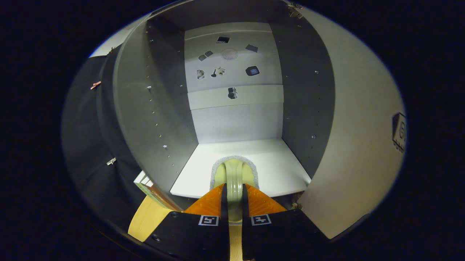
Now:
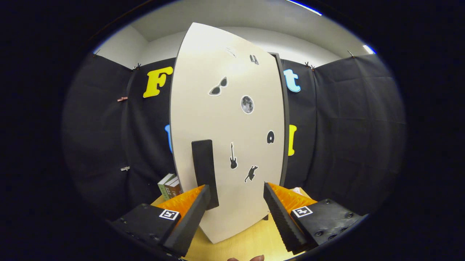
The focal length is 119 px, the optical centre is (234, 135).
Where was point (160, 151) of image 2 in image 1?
hidden
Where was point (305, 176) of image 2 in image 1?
hidden
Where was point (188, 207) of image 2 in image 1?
on the gripper
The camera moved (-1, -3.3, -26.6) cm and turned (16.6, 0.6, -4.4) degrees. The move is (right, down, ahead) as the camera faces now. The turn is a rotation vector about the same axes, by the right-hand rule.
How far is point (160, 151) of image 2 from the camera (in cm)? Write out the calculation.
Match in image 1: hidden, so can't triangulate
Depth ~ 66.4 cm
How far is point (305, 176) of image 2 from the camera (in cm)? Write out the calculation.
Match in image 1: hidden, so can't triangulate
Depth ~ 84.7 cm
